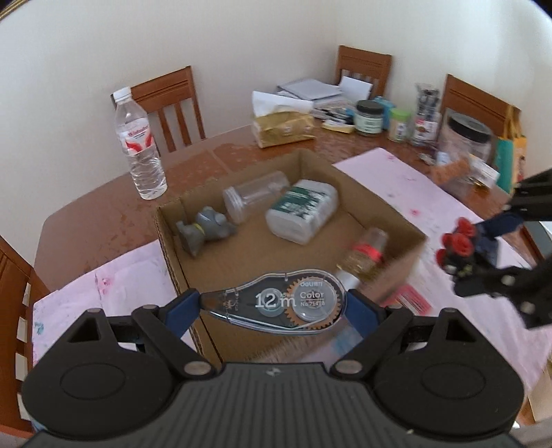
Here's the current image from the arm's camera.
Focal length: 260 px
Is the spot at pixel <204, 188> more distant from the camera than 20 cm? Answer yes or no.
Yes.
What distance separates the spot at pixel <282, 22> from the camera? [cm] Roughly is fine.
Close to 104 cm.
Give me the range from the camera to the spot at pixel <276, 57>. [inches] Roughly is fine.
The camera is 46 in from the spot at pixel <276, 57>.
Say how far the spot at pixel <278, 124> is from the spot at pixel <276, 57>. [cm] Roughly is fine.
About 96 cm, straight-line.
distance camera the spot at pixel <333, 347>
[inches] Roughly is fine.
10 in, roughly.
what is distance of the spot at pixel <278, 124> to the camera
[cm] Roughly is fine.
It's about 53 cm away.
